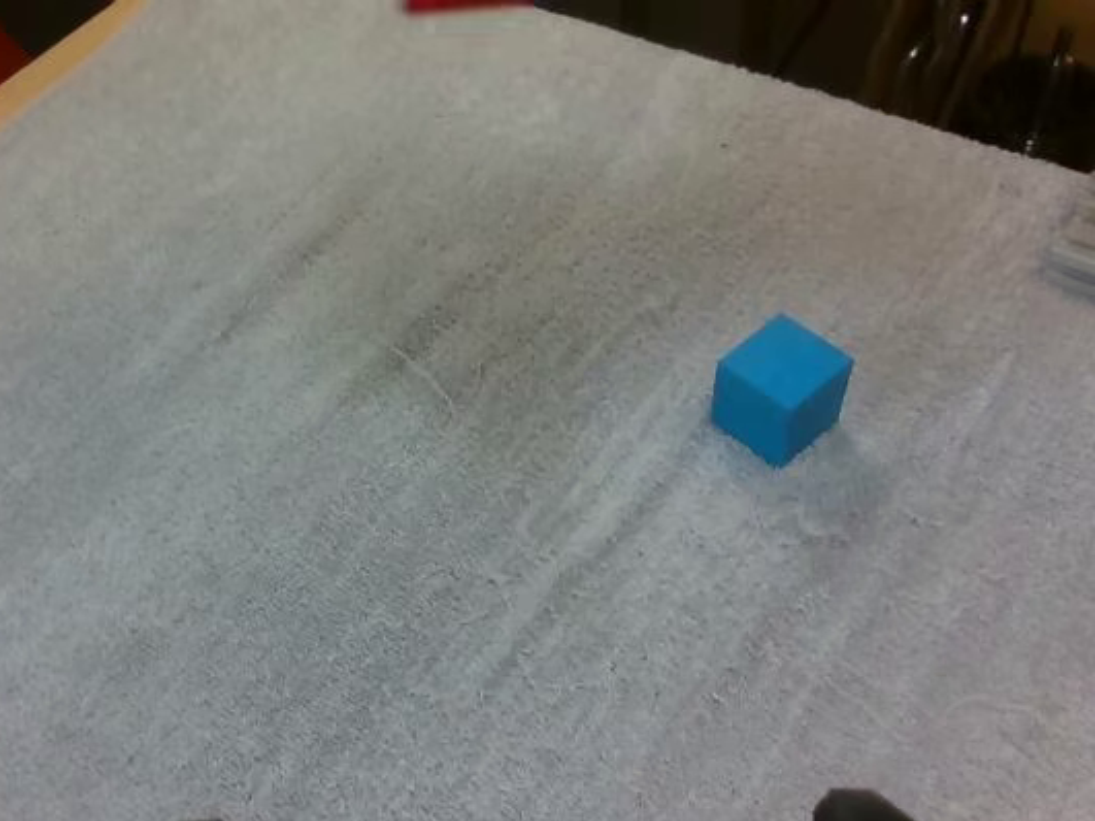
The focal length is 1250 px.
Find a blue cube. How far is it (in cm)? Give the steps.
Location: (780, 382)
Edge pixels: (742, 441), (817, 337)
Size in the image = sqrt((817 - 742)**2 + (441 - 337)**2) = 128 px
Real size ~ 5.2 cm
Distance from the camera = focal length * real size / size in the image = 1250 * 5.2 / 128 = 50.8 cm
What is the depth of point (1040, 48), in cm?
124.9
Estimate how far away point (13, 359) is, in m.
0.609
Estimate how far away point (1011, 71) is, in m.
1.246
